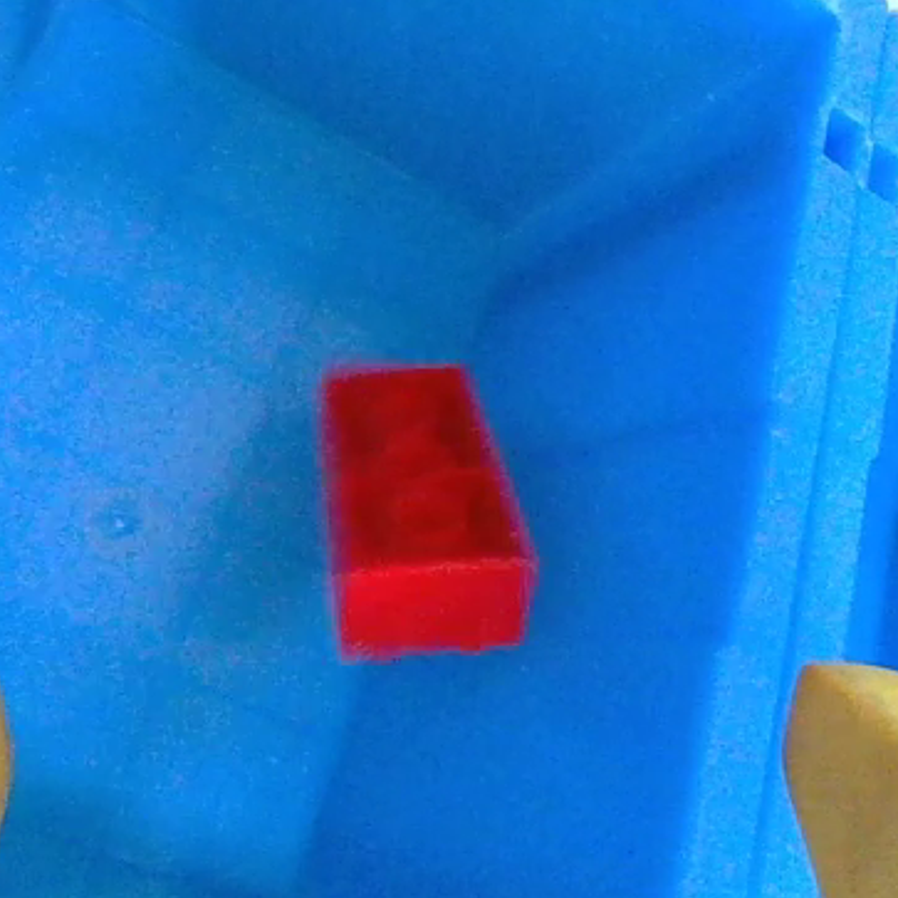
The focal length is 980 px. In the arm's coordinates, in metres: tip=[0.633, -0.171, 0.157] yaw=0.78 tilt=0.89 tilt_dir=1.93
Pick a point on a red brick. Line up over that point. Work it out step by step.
Red brick: at (421, 505)
Where the gripper would land: (125, 704)
Error right in the image ≈ 0.032 m
Error up in the image ≈ 0.031 m
Image right, in the arm's axes = (cos(yaw), sin(yaw)) = (cos(0.78), sin(0.78)) = (0.711, 0.703)
Image up, in the arm's axes = (-sin(yaw), cos(yaw)) = (-0.703, 0.711)
Move = error right × image right + error up × image up = 0.032 × (0.711, 0.703) + 0.031 × (-0.703, 0.711) = (0.001, 0.045) m
New position = tip + move = (0.633, -0.171) + (0.001, 0.045) = (0.634, -0.126) m
Distance to move = √(0.001² + 0.045²) = 0.045 m
Already lined up (within 0.02 m)? 0.045 ≥ 0.02, so no
